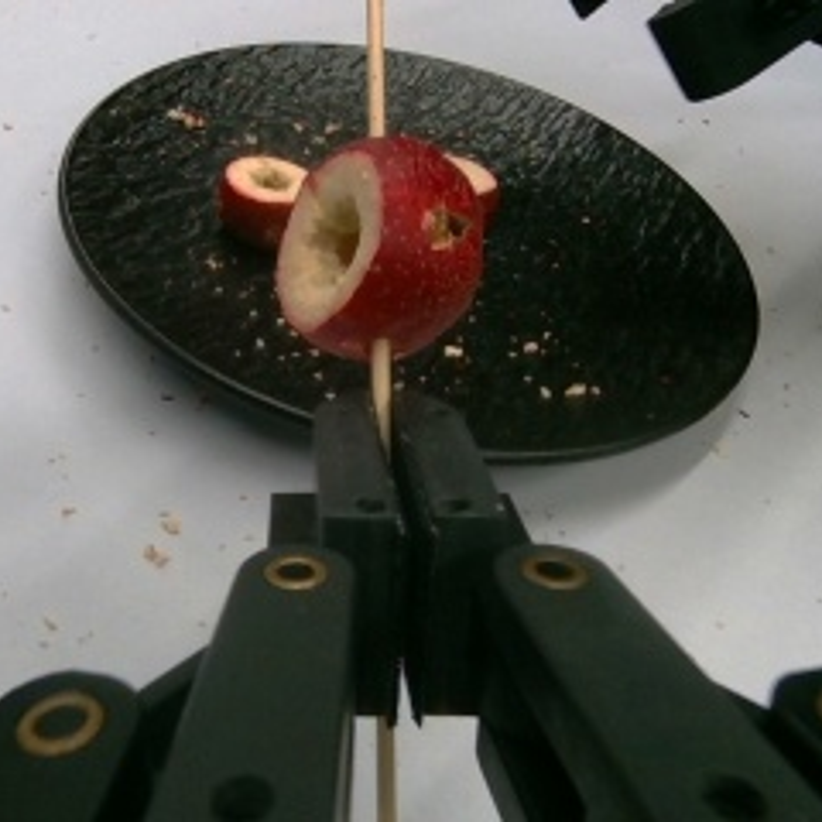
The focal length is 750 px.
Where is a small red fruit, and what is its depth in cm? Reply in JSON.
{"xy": [378, 275], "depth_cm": 8.3}
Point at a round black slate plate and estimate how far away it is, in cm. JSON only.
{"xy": [594, 354], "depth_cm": 20.2}
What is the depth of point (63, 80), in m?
0.29
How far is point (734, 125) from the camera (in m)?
0.36
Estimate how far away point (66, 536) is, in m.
0.16
